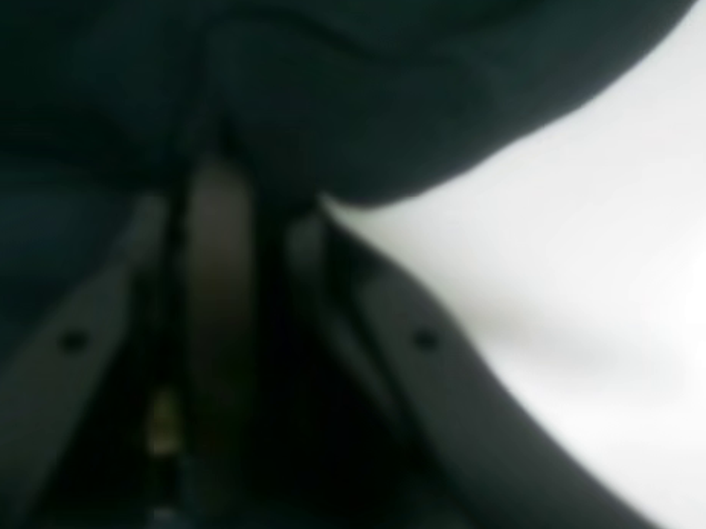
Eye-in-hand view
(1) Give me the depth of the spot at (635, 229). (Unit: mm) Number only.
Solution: 246
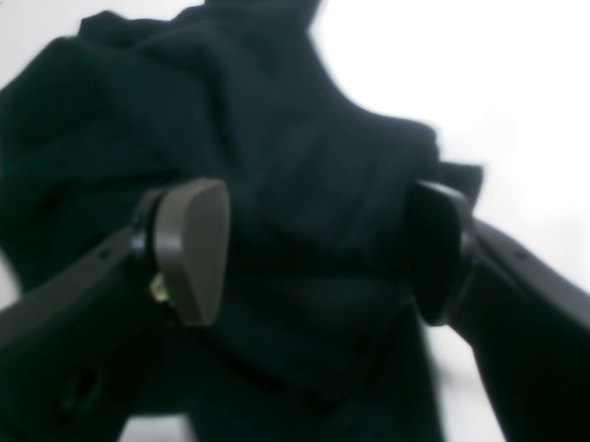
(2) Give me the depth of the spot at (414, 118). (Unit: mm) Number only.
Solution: 175
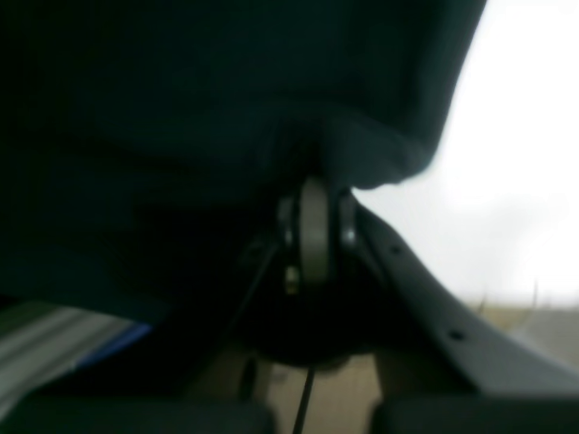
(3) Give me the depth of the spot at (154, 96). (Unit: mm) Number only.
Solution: 172
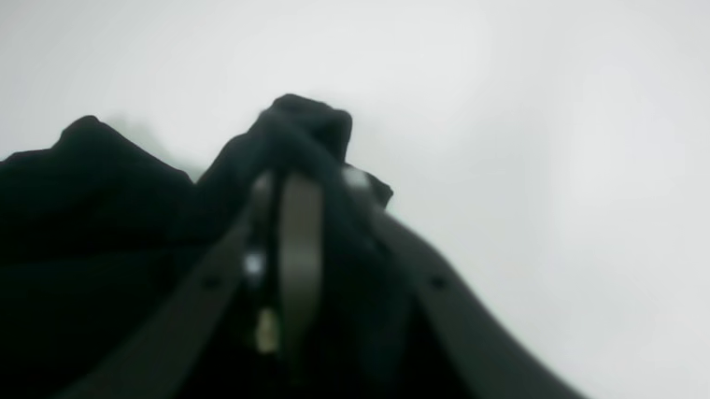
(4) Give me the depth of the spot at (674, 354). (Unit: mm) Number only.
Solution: 252
